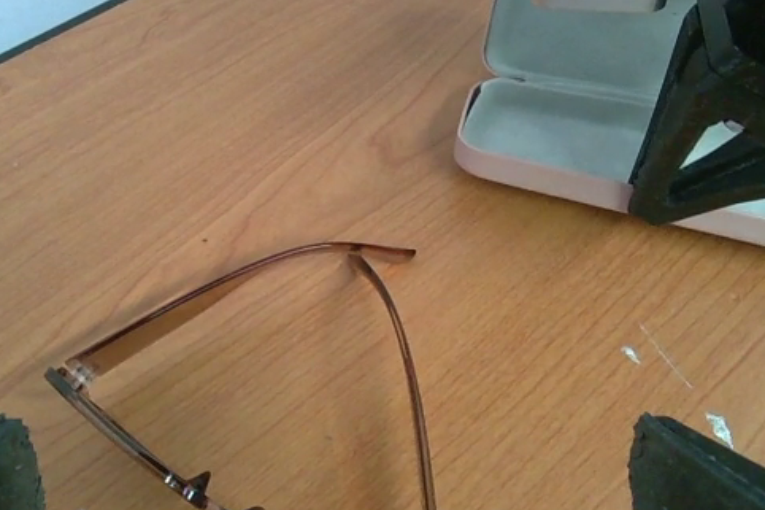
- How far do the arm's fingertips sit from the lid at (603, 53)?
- About 25.6 centimetres.
